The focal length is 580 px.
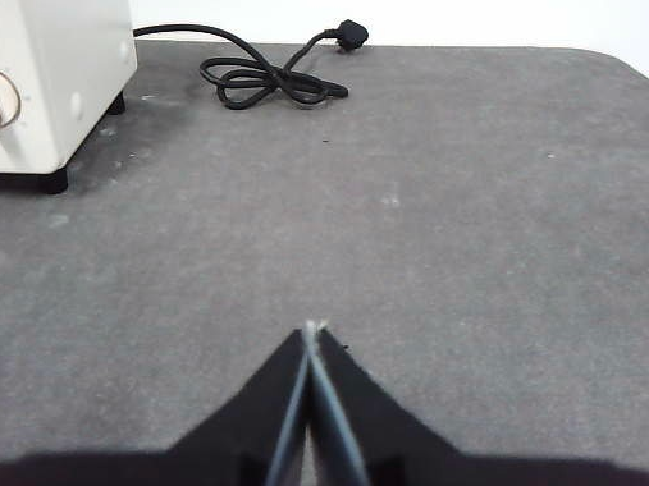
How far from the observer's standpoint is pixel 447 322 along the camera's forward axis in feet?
1.03

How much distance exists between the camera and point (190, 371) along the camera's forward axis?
0.28 m

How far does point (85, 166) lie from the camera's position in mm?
433

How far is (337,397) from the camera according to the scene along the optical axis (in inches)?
3.75

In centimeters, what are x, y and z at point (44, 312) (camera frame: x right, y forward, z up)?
(-14.8, 30.3, -3.7)

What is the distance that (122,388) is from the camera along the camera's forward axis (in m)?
0.27

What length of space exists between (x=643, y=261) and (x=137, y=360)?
306 millimetres

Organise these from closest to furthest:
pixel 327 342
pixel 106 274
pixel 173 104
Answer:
pixel 327 342, pixel 106 274, pixel 173 104

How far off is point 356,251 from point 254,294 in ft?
0.25

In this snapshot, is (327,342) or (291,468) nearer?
(291,468)

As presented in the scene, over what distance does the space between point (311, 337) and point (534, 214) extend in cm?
32.5

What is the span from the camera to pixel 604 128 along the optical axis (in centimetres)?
53.7

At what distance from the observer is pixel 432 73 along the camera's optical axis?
2.129ft

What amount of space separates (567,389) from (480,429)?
0.174 feet

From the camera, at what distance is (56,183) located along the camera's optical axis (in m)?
0.39

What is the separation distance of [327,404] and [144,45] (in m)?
0.69

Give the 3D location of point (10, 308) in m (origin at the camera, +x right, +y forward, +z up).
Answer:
(-0.166, 0.305, -0.035)

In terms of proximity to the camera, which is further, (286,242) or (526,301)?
(286,242)

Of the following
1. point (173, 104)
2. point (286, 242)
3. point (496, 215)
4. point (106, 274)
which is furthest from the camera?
point (173, 104)

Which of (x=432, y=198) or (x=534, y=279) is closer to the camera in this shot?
(x=534, y=279)

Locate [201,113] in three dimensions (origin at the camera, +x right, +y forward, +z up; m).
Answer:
(-0.114, 0.532, 0.121)

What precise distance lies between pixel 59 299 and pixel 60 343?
3.4 cm

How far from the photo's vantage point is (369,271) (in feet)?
1.14
